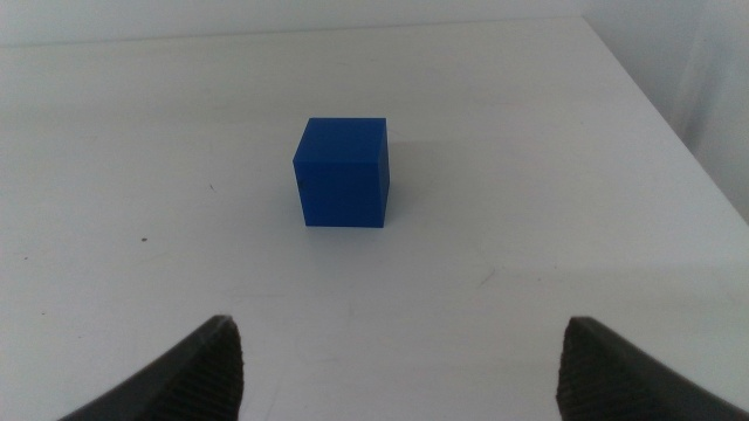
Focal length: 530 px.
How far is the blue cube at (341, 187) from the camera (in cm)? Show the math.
Physical span ≈ 6.9 cm
Edges: (341, 118), (341, 226)
Apparent span = 226 - 118 = 108 px
Distance from the camera = focal length × physical span / apparent span = 530 × 6.9 / 108 = 33.9 cm
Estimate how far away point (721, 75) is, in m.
0.57
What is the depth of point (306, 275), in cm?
30.6
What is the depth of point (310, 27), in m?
0.61
